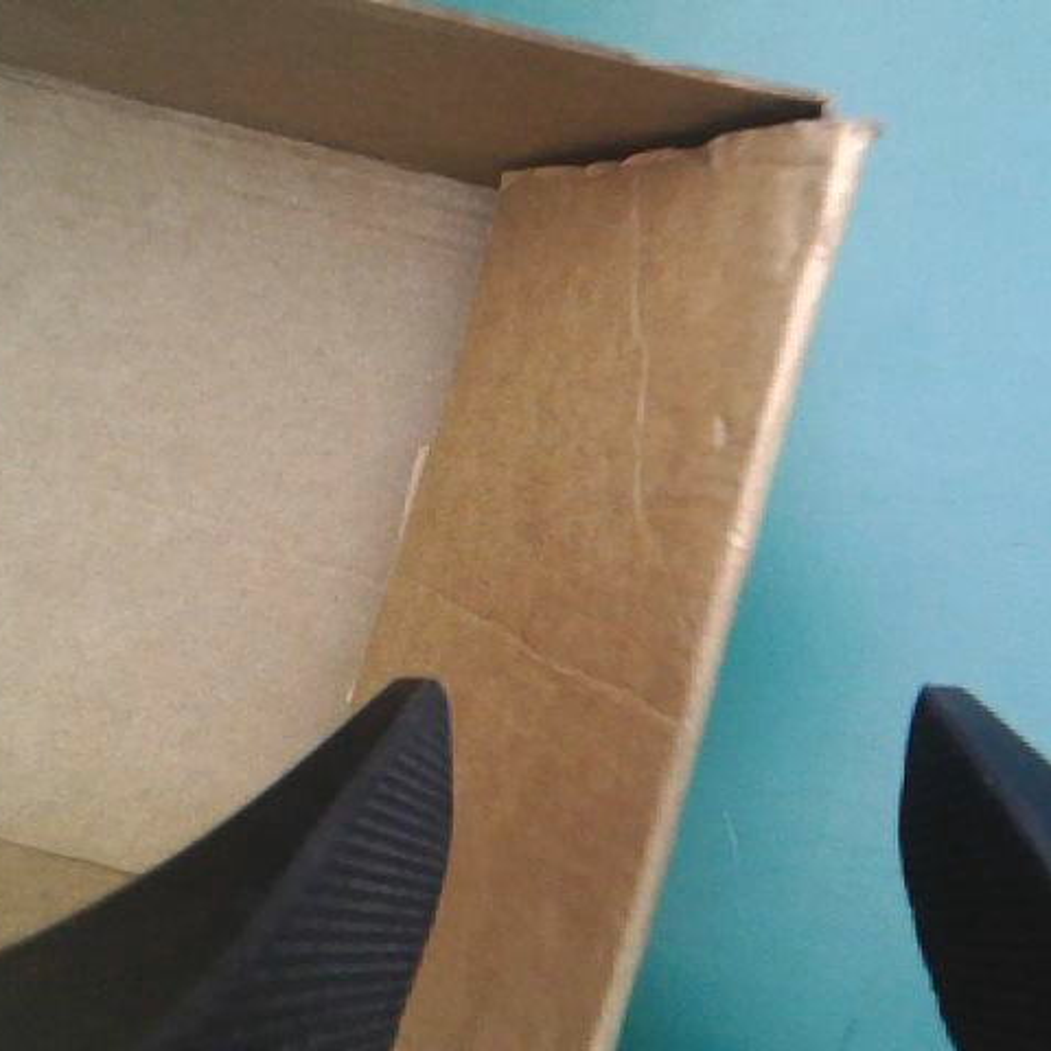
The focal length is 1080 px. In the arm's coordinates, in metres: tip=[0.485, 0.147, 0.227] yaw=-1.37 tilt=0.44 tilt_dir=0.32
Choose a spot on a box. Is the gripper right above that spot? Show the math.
Box: pixel (388, 318)
Going straight down, the gripper lands at: (686, 716)
Gap right in the image ≈ -0.075 m
Gap up in the image ≈ 0.078 m
Image right, in the arm's axes = (cos(yaw), sin(yaw)) = (cos(-1.37), sin(-1.37)) = (0.199, -0.980)
Image up, in the arm's axes = (-sin(yaw), cos(yaw)) = (0.980, 0.199)
Move = gap right × image right + gap up × image up = -0.075 × (0.199, -0.980) + 0.078 × (0.980, 0.199) = (0.062, 0.089) m
New position = tip + move = (0.485, 0.147) + (0.062, 0.089) = (0.547, 0.236) m
Length of the move = √(0.062² + 0.089²) = 0.108 m
Lined up (within 0.02 m)? 0.108 ≥ 0.02, so no
